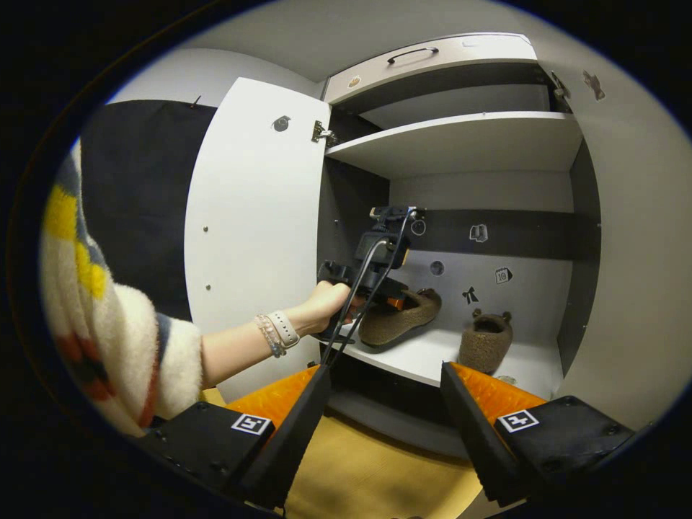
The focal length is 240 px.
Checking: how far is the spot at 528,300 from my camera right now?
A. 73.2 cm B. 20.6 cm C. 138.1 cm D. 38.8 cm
D
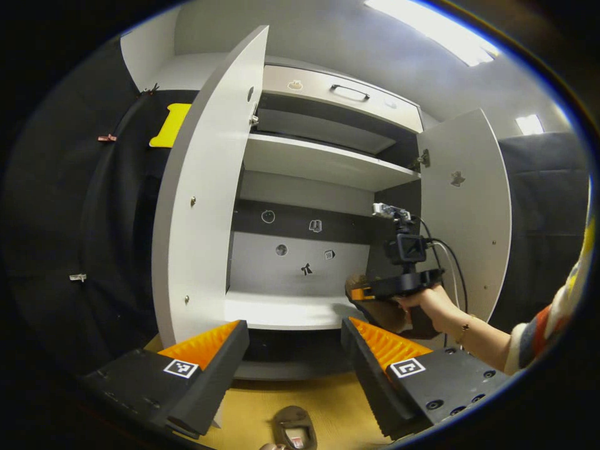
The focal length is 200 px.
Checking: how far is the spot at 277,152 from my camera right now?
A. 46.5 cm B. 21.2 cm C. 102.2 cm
A
